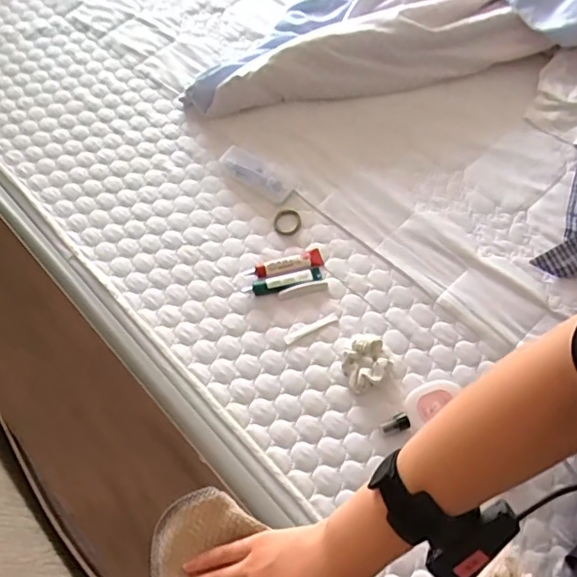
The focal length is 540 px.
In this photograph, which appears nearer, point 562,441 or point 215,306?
point 562,441

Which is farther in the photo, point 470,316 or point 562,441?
point 470,316

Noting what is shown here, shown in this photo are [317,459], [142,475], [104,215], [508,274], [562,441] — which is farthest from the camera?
[104,215]

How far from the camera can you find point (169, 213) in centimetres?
91.4

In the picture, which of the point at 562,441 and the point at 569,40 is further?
the point at 569,40

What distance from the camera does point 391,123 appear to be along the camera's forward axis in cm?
100.0

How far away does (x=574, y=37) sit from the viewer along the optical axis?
926 mm

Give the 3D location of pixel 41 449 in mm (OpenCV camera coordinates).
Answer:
(-226, 147, 493)

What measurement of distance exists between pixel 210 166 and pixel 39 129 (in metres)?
0.35

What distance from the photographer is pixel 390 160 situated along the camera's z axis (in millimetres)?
957

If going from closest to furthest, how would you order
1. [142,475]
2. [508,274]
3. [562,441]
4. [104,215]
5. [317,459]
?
[562,441] < [142,475] < [317,459] < [508,274] < [104,215]

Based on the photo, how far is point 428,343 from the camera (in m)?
0.78

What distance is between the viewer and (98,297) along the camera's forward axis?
2.797ft

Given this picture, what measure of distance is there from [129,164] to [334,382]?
54.2cm

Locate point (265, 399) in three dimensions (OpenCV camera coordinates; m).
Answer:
(-0.033, 0.156, 0.754)

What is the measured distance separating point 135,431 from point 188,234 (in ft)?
1.47

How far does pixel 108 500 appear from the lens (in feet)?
1.54

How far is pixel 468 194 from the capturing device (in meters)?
0.88

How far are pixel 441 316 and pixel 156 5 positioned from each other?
0.91 metres

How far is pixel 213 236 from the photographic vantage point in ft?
2.90

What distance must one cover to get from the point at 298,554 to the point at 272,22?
1.02 m

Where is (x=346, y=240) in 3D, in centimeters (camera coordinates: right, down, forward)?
(9.2, -7.7, 86.2)

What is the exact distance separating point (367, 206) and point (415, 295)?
0.18m
